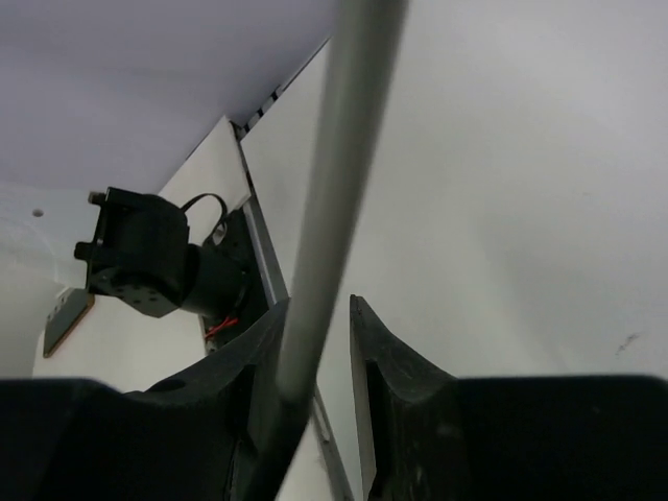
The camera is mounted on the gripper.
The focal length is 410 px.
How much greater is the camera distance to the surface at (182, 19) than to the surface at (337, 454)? Approximately 7.9 inches
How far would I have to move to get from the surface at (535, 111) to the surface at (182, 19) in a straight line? Approximately 16.6 inches
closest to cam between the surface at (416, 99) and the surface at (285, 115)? The surface at (416, 99)
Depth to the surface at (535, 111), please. Approximately 10.7 inches
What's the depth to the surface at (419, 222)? Approximately 11.9 inches
